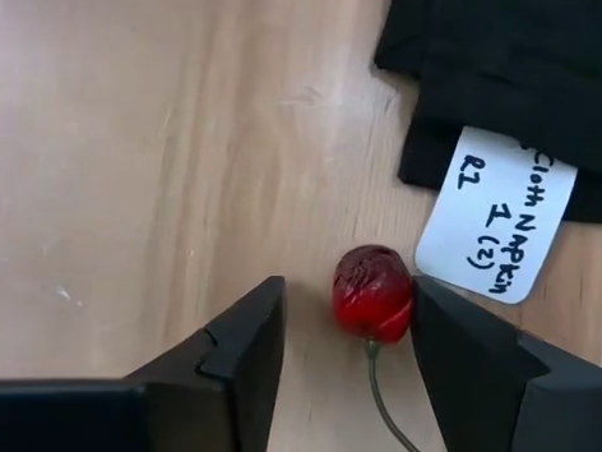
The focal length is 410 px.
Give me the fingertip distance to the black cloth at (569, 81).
8.3 centimeters

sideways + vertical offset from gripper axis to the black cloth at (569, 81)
right: 5.9 centimeters; up: 5.4 centimeters

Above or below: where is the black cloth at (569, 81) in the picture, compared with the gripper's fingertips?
above

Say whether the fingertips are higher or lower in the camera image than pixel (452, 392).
higher

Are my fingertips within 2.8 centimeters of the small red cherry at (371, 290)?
yep

